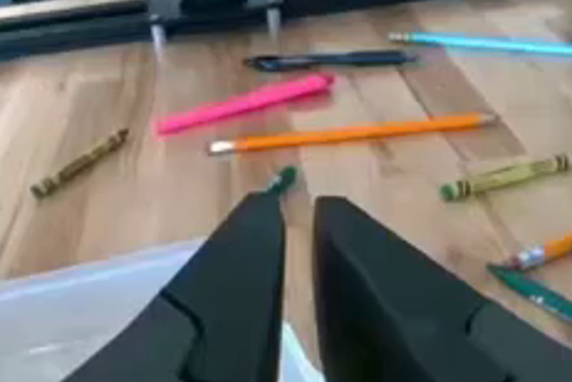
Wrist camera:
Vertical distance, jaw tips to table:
182 mm
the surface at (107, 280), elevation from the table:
32 mm
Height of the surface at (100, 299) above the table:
23 mm
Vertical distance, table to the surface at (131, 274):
33 mm
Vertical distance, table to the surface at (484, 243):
0 mm
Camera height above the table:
246 mm
